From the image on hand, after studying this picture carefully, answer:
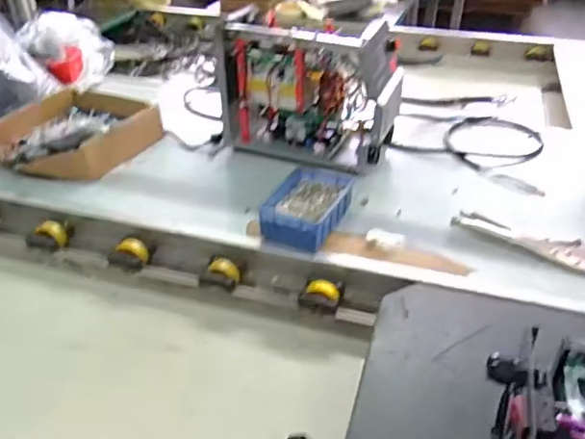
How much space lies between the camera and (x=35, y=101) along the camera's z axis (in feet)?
3.487

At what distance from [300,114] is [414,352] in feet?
1.566

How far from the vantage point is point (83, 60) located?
1.237m

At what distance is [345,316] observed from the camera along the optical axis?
723mm

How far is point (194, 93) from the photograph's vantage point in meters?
1.241

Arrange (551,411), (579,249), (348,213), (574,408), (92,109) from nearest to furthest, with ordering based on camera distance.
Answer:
(551,411) → (574,408) → (579,249) → (348,213) → (92,109)

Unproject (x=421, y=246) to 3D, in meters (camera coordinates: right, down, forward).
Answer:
(0.185, 0.039, 0.780)

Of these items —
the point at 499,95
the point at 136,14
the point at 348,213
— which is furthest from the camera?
the point at 136,14

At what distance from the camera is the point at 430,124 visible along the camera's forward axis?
1109mm

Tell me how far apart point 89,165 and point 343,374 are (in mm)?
535

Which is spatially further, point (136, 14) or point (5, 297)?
point (136, 14)

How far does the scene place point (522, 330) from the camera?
25.63 inches

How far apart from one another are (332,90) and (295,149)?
135 mm

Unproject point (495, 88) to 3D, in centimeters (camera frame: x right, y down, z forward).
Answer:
(54.6, -35.3, 146.8)

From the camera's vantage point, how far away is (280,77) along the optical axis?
0.914 metres

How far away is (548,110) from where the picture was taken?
56.13 inches

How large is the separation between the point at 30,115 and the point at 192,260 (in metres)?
0.488

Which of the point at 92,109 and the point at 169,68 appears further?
the point at 169,68

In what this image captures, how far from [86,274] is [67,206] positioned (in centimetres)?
13.7

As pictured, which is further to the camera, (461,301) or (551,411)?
(461,301)

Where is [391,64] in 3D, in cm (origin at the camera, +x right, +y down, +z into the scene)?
(16.5, -25.8, 91.5)

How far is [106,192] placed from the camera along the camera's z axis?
93.4 centimetres

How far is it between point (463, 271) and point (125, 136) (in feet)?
1.992
